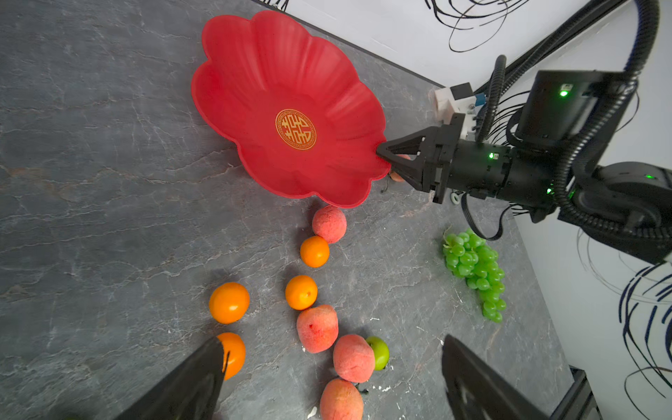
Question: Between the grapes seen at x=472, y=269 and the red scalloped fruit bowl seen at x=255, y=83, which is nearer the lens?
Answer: The red scalloped fruit bowl.

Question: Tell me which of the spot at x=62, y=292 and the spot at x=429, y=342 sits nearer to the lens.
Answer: The spot at x=62, y=292.

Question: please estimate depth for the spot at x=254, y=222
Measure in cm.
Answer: About 25.9 cm.

